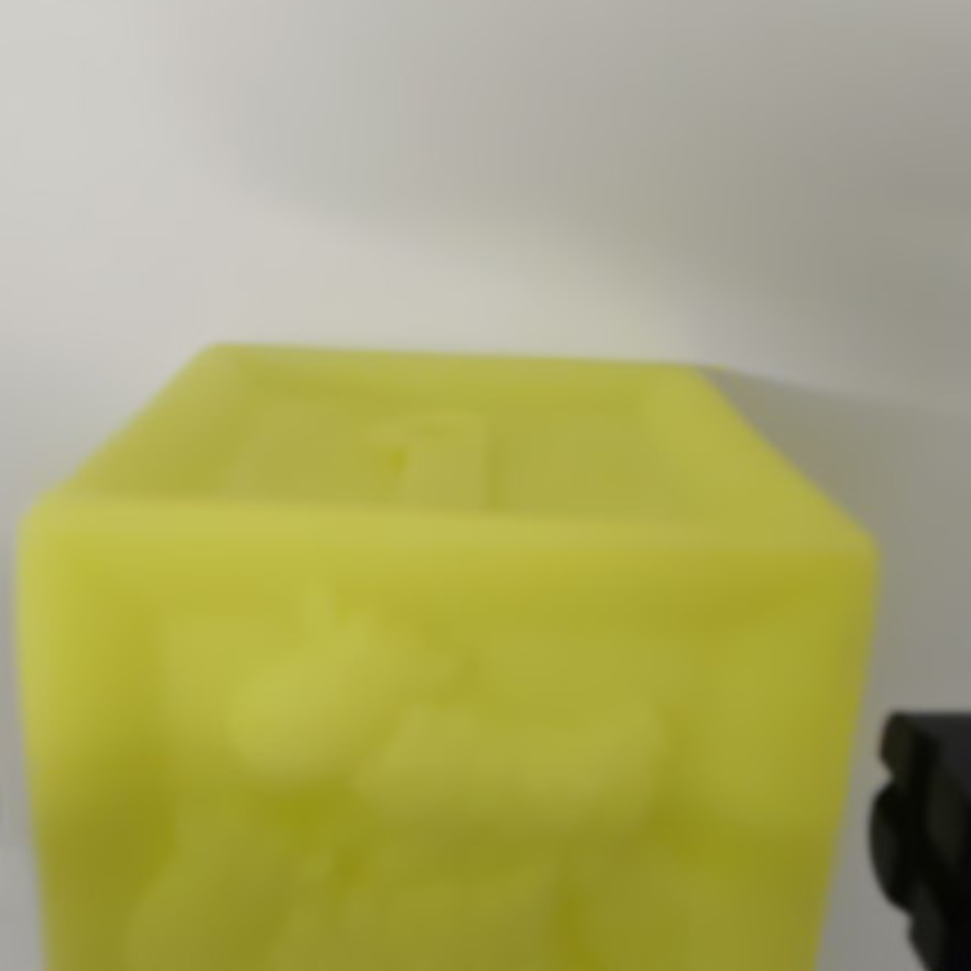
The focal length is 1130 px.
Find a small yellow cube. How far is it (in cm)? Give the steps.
Location: (437, 663)
Edges: (21, 658), (864, 658)
Apparent size = 864 − 21 = 843 px
True size ≈ 5.6 cm
Distance = focal length × true size ÷ apparent size = 1130 × 5.6 ÷ 843 = 7.5 cm
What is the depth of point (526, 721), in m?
0.077
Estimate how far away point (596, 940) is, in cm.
8.2
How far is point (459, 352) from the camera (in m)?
0.118
